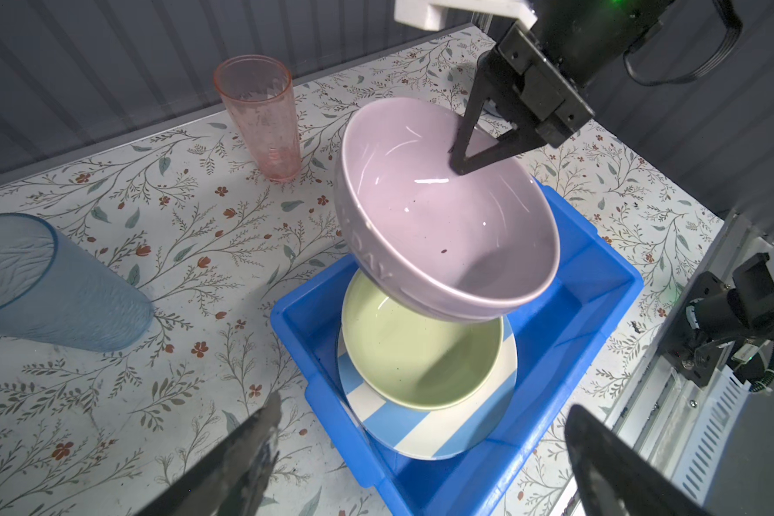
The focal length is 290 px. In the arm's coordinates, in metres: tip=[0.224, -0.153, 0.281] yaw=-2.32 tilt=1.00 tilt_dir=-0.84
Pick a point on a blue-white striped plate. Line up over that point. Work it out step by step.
Blue-white striped plate: at (433, 435)
Going straight down, the gripper lands at: (384, 433)
Gap right in the picture ≈ 0.049 m
Gap up in the picture ≈ -0.002 m
Picture right, in the arm's axes = (cos(yaw), sin(yaw)) = (cos(-2.32), sin(-2.32)) = (-0.681, -0.732)
Picture up, in the arm's axes = (-sin(yaw), cos(yaw)) = (0.732, -0.681)
Move = gap right × picture right + gap up × picture up = 0.049 × (-0.681, -0.732) + (-0.002) × (0.732, -0.681) = (-0.035, -0.035) m
Goal = tip + move = (0.224, -0.153) + (-0.035, -0.035) = (0.189, -0.188) m
Length of the move = √((-0.035)² + (-0.035)²) = 0.049 m
Lined up before the move (within 0.02 m)? 0.049 ≥ 0.02, so no
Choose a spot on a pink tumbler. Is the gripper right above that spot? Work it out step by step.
Pink tumbler: at (253, 82)
Going straight down, the gripper lands at: (384, 433)
Gap right in the picture ≈ -0.188 m
Gap up in the picture ≈ 0.369 m
Picture right, in the arm's axes = (cos(yaw), sin(yaw)) = (cos(-2.32), sin(-2.32)) = (-0.681, -0.732)
Picture up, in the arm's axes = (-sin(yaw), cos(yaw)) = (0.732, -0.681)
Move = gap right × picture right + gap up × picture up = -0.188 × (-0.681, -0.732) + 0.369 × (0.732, -0.681) = (0.398, -0.114) m
Goal = tip + move = (0.224, -0.153) + (0.398, -0.114) = (0.622, -0.267) m
Length of the move = √(0.398² + (-0.114)²) = 0.414 m
Lined up (within 0.02 m)? 0.414 ≥ 0.02, so no
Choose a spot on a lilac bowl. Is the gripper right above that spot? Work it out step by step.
Lilac bowl: at (454, 239)
Going straight down, the gripper lands at: (384, 433)
Gap right in the picture ≈ 0.046 m
Gap up in the picture ≈ 0.129 m
Picture right, in the arm's axes = (cos(yaw), sin(yaw)) = (cos(-2.32), sin(-2.32)) = (-0.681, -0.732)
Picture up, in the arm's axes = (-sin(yaw), cos(yaw)) = (0.732, -0.681)
Move = gap right × picture right + gap up × picture up = 0.046 × (-0.681, -0.732) + 0.129 × (0.732, -0.681) = (0.063, -0.122) m
Goal = tip + move = (0.224, -0.153) + (0.063, -0.122) = (0.287, -0.275) m
Length of the move = √(0.063² + (-0.122)²) = 0.137 m
Lined up (within 0.02 m)? 0.137 ≥ 0.02, so no
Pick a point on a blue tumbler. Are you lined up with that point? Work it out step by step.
Blue tumbler: at (91, 301)
Going straight down, the gripper lands at: (384, 433)
Gap right in the picture ≈ -0.263 m
Gap up in the picture ≈ 0.097 m
Picture right, in the arm's axes = (cos(yaw), sin(yaw)) = (cos(-2.32), sin(-2.32)) = (-0.681, -0.732)
Picture up, in the arm's axes = (-sin(yaw), cos(yaw)) = (0.732, -0.681)
Move = gap right × picture right + gap up × picture up = -0.263 × (-0.681, -0.732) + 0.097 × (0.732, -0.681) = (0.250, 0.126) m
Goal = tip + move = (0.224, -0.153) + (0.250, 0.126) = (0.474, -0.027) m
Length of the move = √(0.250² + 0.126²) = 0.280 m
Lined up (within 0.02 m)? 0.280 ≥ 0.02, so no
